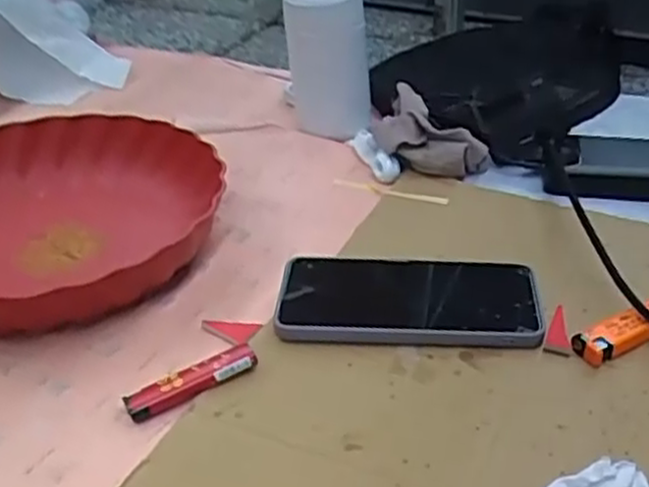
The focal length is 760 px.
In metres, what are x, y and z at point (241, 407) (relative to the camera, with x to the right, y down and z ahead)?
(-0.045, 0.091, 0.418)

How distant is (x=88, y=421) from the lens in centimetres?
42.6

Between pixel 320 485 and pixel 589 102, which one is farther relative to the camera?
pixel 589 102

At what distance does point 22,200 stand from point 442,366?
379 mm

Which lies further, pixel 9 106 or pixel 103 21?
pixel 103 21

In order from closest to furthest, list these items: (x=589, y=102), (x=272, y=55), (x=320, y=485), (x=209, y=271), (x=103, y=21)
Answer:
(x=320, y=485), (x=209, y=271), (x=589, y=102), (x=272, y=55), (x=103, y=21)

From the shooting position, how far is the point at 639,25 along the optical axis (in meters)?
1.005

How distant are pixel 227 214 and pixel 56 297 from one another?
0.560 feet

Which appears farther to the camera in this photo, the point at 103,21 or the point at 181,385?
the point at 103,21

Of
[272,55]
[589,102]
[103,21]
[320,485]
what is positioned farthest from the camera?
[103,21]

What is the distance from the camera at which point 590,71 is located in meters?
0.811

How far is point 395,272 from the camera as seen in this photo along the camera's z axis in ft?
1.659

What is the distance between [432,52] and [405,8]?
5.72 inches

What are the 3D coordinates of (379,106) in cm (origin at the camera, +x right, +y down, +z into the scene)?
(5.3, -12.8, 71.9)

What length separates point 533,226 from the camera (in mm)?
556

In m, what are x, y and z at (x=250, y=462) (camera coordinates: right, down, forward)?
(-0.038, 0.113, 0.387)

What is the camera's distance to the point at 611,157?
61.7 cm

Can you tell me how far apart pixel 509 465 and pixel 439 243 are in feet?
0.629

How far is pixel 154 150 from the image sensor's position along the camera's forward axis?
626 millimetres

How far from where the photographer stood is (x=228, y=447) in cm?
39.6

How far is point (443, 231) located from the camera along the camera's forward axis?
0.545 metres

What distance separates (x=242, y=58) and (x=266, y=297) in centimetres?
45.8

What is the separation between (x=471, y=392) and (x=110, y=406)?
0.204 meters
